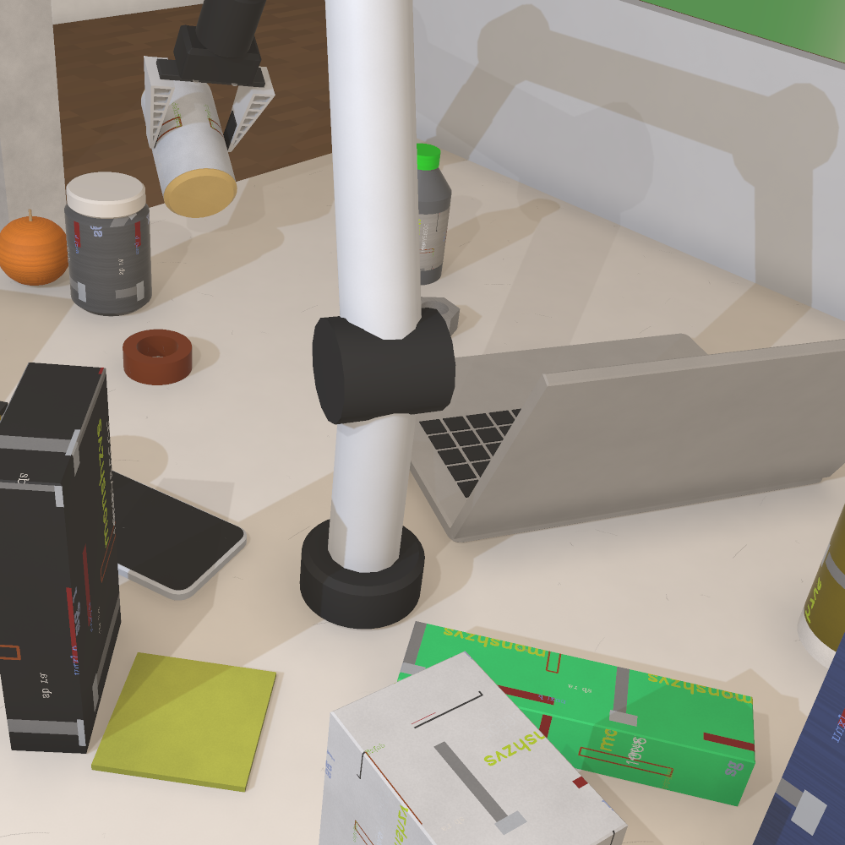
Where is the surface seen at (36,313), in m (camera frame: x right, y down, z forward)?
(-0.319, -0.091, 0.955)

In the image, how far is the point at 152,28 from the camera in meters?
4.248

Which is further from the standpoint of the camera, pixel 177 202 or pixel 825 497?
pixel 177 202

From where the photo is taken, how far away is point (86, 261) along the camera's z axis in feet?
3.048

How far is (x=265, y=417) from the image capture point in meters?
0.866

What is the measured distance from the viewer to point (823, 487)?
2.845 feet

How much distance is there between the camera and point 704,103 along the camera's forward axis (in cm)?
110.9

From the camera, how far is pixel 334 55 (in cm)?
57.3

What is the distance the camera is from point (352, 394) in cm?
59.6

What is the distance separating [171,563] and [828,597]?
400 mm

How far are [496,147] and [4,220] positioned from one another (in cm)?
97.1

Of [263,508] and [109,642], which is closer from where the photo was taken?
[109,642]

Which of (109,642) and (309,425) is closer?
(109,642)

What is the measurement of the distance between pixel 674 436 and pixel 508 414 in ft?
0.623

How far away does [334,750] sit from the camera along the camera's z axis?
17.43 inches

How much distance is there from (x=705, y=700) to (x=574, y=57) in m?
0.769

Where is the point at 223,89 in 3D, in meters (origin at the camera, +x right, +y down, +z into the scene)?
(-0.655, -1.097, 3.795)
